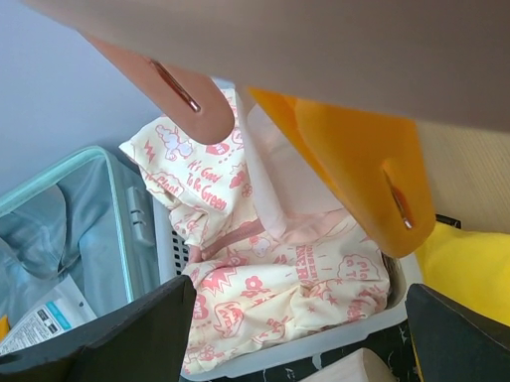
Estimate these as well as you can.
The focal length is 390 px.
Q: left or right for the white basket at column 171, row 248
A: Left, no doubt.
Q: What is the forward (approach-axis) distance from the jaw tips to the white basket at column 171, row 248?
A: Around 20.4cm forward.
